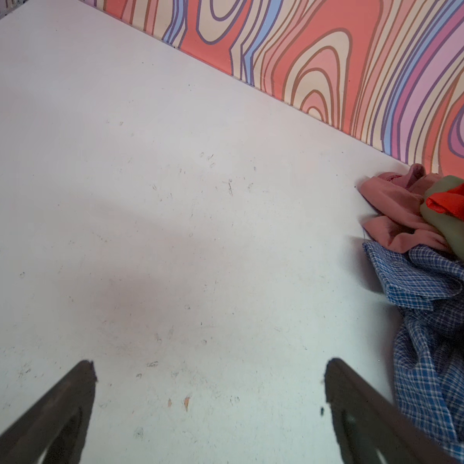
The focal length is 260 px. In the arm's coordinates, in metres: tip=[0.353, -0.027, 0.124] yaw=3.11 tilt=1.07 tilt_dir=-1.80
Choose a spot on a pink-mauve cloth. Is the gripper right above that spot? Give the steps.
Pink-mauve cloth: pixel (394, 192)
Where the gripper would land: (151, 393)
Gap right in the image ≈ 0.297 m
Gap up in the image ≈ 0.220 m
Image right, in the arm's axes = (cos(yaw), sin(yaw)) = (cos(3.11), sin(3.11)) = (-1.000, 0.032)
Image up, in the arm's axes = (-sin(yaw), cos(yaw)) = (-0.032, -1.000)
Move = gap right × image right + gap up × image up = 0.297 × (-1.000, 0.032) + 0.220 × (-0.032, -1.000) = (-0.304, -0.210) m
New position = tip + move = (0.353, -0.027) + (-0.304, -0.210) = (0.049, -0.237) m
Length of the move = √((-0.304)² + (-0.210)²) = 0.369 m
Lined up (within 0.02 m)? 0.369 ≥ 0.02, so no
